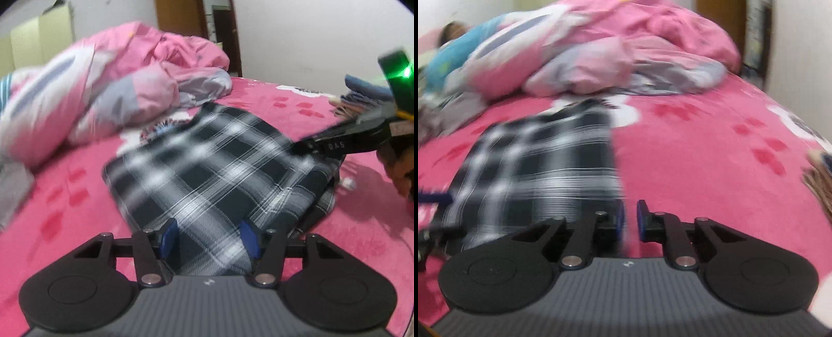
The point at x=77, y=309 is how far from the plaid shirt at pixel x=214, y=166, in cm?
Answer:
19.6 cm.
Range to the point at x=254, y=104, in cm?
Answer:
51.6 cm.
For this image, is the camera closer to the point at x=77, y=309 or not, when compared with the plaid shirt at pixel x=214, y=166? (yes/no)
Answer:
Yes.
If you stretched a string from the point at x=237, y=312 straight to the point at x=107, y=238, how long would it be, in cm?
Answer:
7.3 cm.
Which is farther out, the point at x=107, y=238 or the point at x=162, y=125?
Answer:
The point at x=162, y=125.
